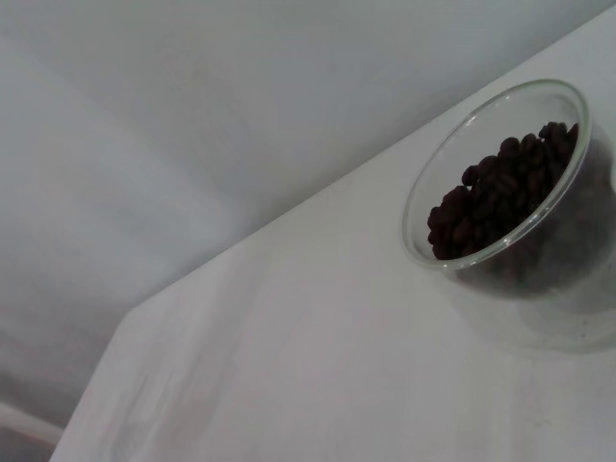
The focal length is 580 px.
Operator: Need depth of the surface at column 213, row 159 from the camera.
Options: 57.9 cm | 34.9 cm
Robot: 57.9 cm
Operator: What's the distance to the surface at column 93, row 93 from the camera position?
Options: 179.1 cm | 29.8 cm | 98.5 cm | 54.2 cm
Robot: 54.2 cm
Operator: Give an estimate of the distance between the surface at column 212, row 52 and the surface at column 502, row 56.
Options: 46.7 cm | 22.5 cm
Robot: 22.5 cm
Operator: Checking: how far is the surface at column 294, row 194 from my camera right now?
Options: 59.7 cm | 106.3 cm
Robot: 59.7 cm
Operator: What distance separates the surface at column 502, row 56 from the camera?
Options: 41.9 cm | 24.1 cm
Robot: 41.9 cm
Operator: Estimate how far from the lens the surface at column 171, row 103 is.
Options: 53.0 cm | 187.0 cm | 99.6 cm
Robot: 53.0 cm
